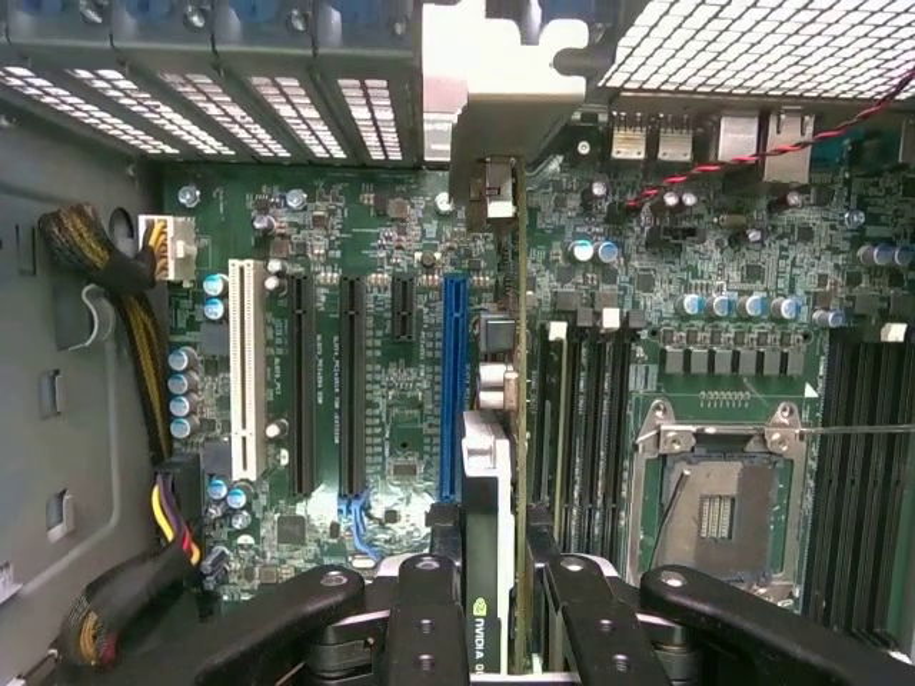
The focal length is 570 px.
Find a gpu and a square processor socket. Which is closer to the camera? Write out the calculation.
Gpu: at (488, 470), depth ≈ 13.1 cm
Square processor socket: at (715, 500), depth ≈ 24.2 cm
Compare the depths: 13.1 < 24.2
Answer: gpu
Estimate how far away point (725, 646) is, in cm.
9.0
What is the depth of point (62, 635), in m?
0.170
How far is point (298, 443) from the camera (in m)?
0.229
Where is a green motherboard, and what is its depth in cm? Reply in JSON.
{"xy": [386, 229], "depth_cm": 22.5}
